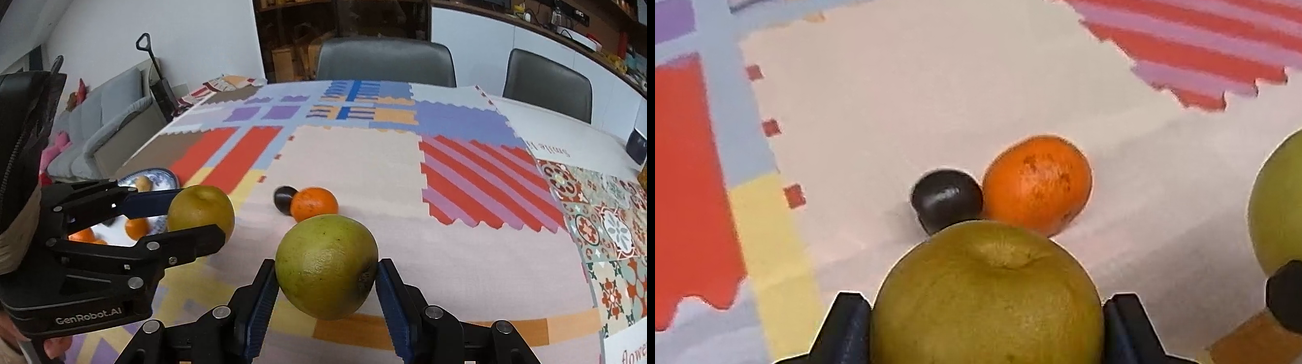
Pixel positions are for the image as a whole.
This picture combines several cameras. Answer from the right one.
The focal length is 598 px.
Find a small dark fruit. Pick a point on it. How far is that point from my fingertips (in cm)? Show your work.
Where the fingertips would meet: at (984, 312), depth ~ 13.1 cm
Small dark fruit: at (947, 198), depth ~ 21.8 cm
Ahead = object depth - fingertip depth = 21.8 - 13.1 = 8.7 cm
Right of the fingertips ~ -1.4 cm
Down from the fingertips ~ -1.9 cm
Straight-line distance = sqrt(ahead**2 + right**2 + down**2) = sqrt(8.7**2 + (-1.4)**2 + (-1.9)**2) = 9.0 cm
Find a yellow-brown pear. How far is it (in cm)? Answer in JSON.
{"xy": [989, 341], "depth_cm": 9.7}
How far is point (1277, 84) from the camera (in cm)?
30.9
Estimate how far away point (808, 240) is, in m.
0.230
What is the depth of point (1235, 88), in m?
0.305
